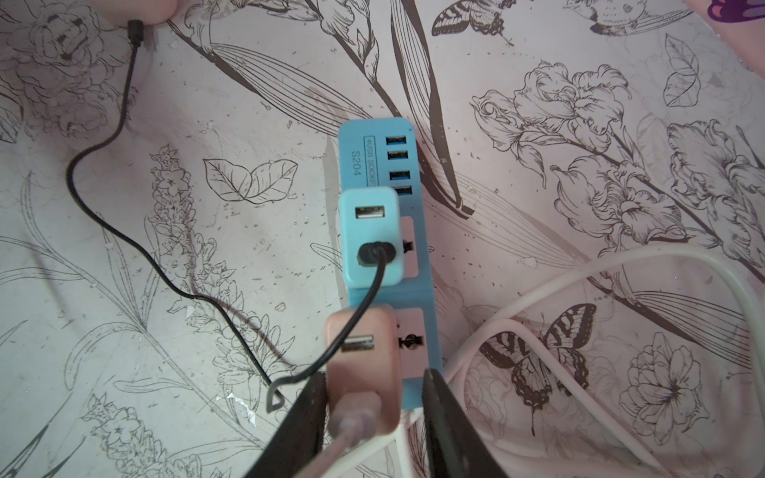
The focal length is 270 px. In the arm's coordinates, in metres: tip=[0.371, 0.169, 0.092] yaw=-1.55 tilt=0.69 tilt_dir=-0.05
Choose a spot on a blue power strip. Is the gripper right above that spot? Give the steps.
Blue power strip: at (378, 143)
Spot straight below the gripper: (377, 387)
Offset right in the picture ~ 0.002 m
Offset up in the picture ~ 0.117 m
Picture right, in the arm's axes = (cos(yaw), sin(yaw)) = (cos(-1.55), sin(-1.55)) = (0.021, -1.000)
Picture up, in the arm's axes = (-sin(yaw), cos(yaw)) = (1.000, 0.021)
Move = offset right * picture right + offset up * picture up = 0.002 * (0.021, -1.000) + 0.117 * (1.000, 0.021) = (0.117, 0.000) m
Goal = tip + move = (0.371, 0.169) + (0.117, 0.000) = (0.488, 0.169) m
Distance to move = sqrt(0.117**2 + 0.000**2) = 0.117 m
Lined up (within 0.02 m)? 0.117 >= 0.02, so no
